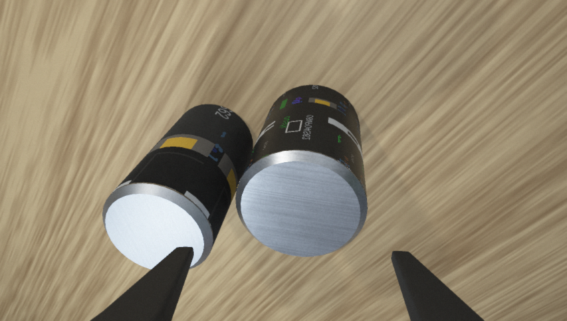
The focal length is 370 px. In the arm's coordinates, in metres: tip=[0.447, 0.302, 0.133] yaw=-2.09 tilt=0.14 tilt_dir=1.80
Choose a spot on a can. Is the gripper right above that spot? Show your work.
Can: pixel (305, 175)
Where the gripper would land: (319, 75)
Gap right in the image ≈ -0.001 m
Gap up in the image ≈ -0.018 m
Image right, in the arm's axes = (cos(yaw), sin(yaw)) = (cos(-2.09), sin(-2.09)) = (-0.496, -0.868)
Image up, in the arm's axes = (-sin(yaw), cos(yaw)) = (0.868, -0.496)
Move = gap right × image right + gap up × image up = -0.001 × (-0.496, -0.868) + (-0.018) × (0.868, -0.496) = (-0.015, 0.010) m
Goal = tip + move = (0.447, 0.302) + (-0.015, 0.010) = (0.432, 0.312) m
Distance to move = √((-0.015)² + 0.010²) = 0.018 m
Lined up (within 0.02 m)? 0.018 < 0.02, so yes
